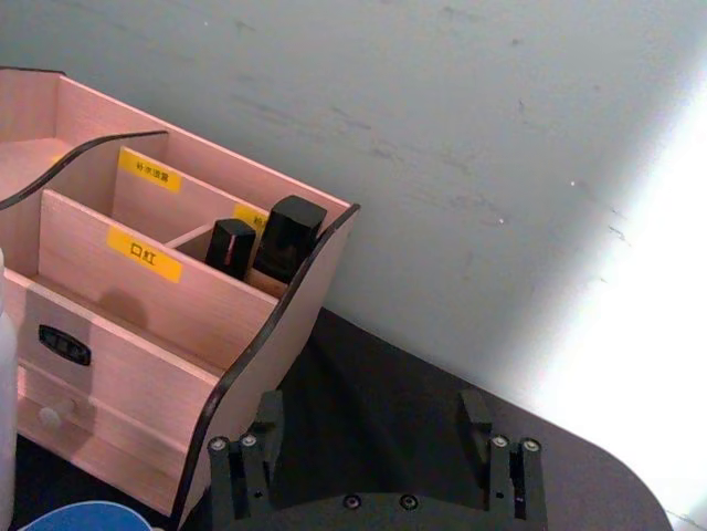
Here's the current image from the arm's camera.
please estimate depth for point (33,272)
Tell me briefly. Depth: 27.4 centimeters.
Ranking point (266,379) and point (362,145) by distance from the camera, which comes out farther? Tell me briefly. Point (362,145), by depth.
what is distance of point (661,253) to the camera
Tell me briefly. Depth: 35.4 centimeters.
